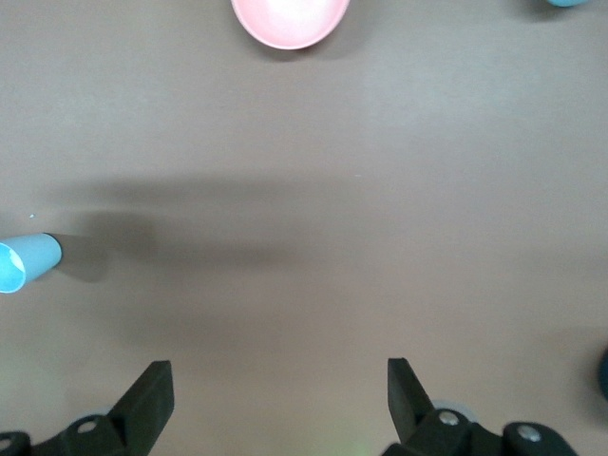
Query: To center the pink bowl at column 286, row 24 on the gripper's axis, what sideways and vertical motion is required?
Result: 10 millimeters left and 276 millimeters up
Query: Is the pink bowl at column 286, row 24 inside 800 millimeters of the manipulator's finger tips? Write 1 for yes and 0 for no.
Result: 1
